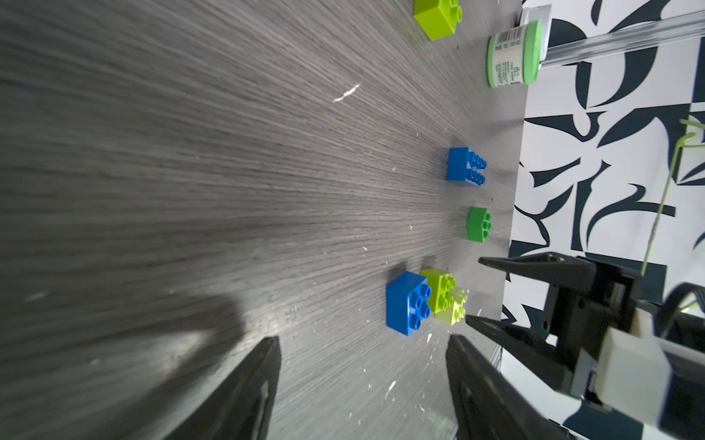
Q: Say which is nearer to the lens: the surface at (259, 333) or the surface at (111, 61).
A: the surface at (111, 61)
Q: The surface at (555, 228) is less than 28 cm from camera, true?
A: no
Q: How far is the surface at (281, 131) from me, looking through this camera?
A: 10.3 cm
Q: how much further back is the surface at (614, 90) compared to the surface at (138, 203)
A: 52.1 cm
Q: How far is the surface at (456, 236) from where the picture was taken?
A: 30.0 cm
